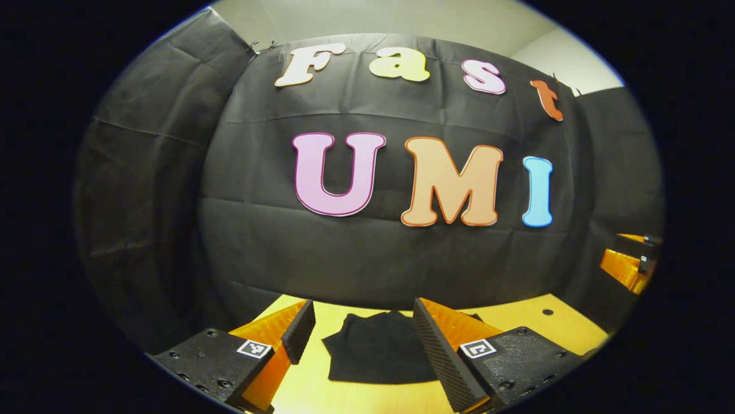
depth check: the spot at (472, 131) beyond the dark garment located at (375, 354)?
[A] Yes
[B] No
[A]
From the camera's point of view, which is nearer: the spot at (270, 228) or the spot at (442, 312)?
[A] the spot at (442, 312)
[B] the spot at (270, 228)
[A]
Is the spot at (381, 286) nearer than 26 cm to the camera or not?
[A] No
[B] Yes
[A]
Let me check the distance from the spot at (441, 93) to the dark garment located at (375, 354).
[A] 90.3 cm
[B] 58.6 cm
[A]
